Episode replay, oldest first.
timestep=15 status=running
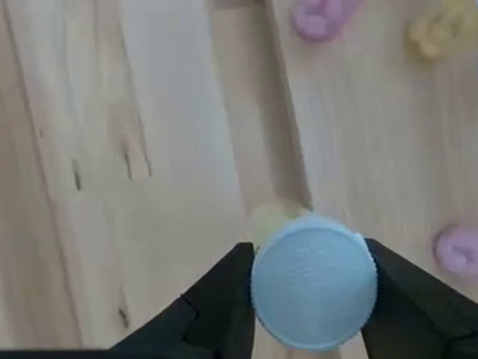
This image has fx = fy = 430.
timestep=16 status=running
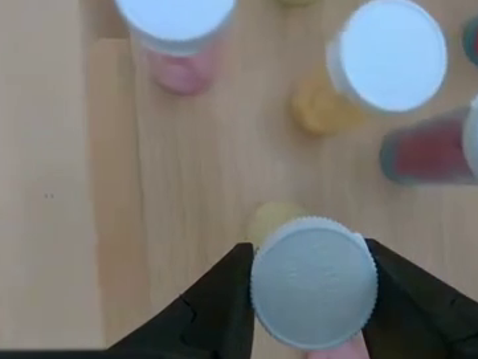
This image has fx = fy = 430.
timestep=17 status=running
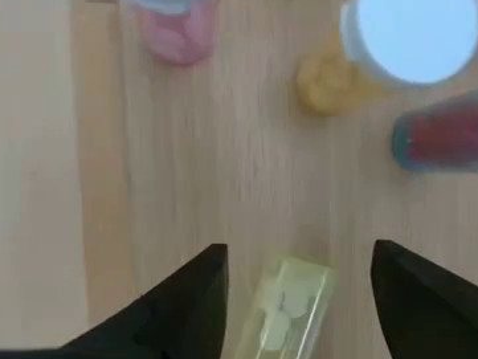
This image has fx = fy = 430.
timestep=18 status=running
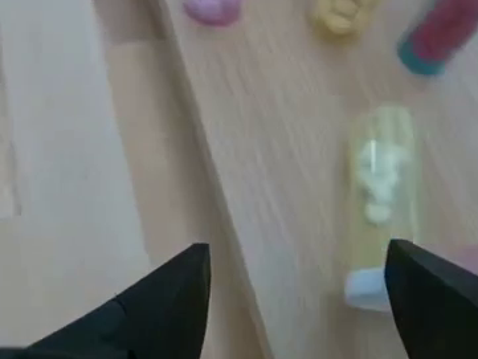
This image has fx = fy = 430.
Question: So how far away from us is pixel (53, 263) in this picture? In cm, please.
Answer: Close to 16.7 cm.

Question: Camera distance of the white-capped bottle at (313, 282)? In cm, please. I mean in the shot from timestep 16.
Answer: Roughly 8.5 cm from the viewpoint.

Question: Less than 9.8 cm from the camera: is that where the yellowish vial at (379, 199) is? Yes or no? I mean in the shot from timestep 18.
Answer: no

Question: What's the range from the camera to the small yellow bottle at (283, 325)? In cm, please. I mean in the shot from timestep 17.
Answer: 14.2 cm, roughly.

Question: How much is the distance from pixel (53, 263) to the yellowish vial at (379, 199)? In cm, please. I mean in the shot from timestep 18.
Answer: About 12.4 cm apart.

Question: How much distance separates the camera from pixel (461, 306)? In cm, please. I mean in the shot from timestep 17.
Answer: The camera is 6.8 cm from pixel (461, 306).

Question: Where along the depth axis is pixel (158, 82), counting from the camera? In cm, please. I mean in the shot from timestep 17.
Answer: Somewhere near 13.8 cm.

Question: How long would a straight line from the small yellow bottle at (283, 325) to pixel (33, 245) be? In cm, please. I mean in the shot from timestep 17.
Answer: About 10.7 cm.

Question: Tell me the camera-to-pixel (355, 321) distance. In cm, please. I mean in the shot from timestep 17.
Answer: It's about 14.5 cm away.

